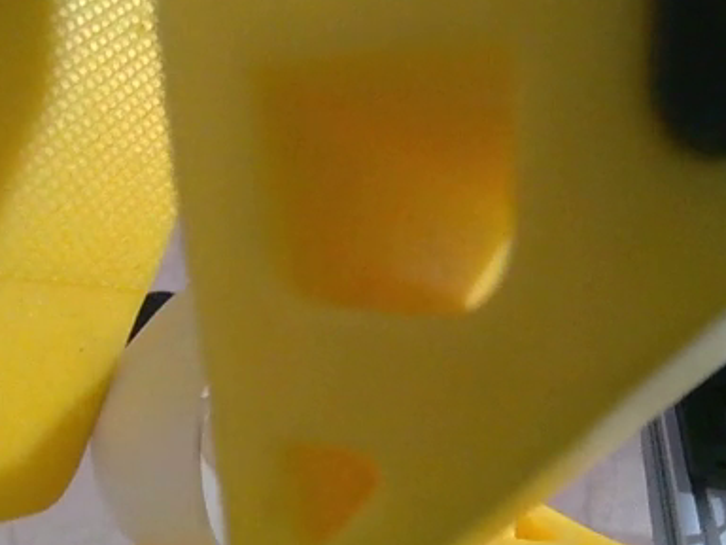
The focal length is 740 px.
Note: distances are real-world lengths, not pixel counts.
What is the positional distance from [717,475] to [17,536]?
0.387 m

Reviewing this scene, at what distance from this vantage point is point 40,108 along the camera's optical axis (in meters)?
0.058

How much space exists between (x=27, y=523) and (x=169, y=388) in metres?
0.388

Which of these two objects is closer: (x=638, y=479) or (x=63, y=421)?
(x=63, y=421)

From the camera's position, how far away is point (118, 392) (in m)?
0.067

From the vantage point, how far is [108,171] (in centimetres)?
6.6

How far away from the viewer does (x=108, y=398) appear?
2.66 inches

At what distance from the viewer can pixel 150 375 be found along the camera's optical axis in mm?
66

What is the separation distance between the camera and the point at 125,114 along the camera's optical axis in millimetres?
66

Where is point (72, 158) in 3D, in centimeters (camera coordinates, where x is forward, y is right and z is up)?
(6.2, -2.4, 1.0)

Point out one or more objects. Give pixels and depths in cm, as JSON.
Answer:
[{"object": "white rounded charging case", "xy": [155, 451], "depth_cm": 6.2}]

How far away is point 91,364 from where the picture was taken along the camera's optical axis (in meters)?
0.067

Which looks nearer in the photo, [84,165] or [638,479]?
[84,165]

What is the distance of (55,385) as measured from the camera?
6.4 centimetres

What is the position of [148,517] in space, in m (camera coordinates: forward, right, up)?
(0.063, -0.018, -0.021)

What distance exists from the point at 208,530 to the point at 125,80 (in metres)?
0.040
